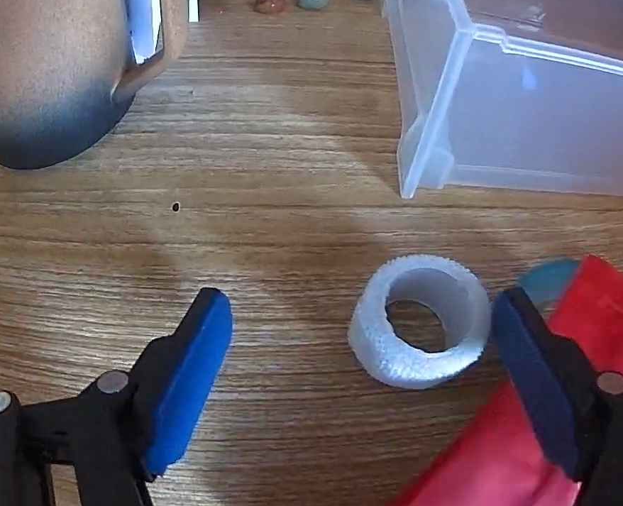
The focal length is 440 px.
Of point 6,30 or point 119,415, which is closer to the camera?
point 119,415

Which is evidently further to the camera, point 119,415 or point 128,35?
point 128,35

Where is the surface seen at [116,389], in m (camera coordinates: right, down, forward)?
(-0.039, 0.028, 0.077)

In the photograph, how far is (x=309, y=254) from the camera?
0.152 meters

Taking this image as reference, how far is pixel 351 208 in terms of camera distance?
0.162 metres

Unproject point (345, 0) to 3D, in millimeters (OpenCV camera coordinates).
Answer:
(19, -157, 239)

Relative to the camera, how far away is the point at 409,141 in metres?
0.149

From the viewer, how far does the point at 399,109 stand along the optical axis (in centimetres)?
19.1

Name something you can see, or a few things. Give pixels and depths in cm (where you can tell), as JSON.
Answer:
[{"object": "clear bin", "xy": [575, 64]}, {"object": "white tape roll", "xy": [419, 322], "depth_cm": 14.2}]

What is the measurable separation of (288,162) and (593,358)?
13.1 cm

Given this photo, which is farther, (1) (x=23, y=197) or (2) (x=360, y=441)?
(1) (x=23, y=197)

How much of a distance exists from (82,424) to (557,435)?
8.5cm

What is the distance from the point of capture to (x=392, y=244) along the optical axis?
156mm

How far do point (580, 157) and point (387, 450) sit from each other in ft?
0.425

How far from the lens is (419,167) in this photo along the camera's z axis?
0.150 metres

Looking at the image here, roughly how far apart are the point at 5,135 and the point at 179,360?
0.417ft

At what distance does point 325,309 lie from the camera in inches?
5.61

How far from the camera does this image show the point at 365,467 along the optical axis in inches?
4.64
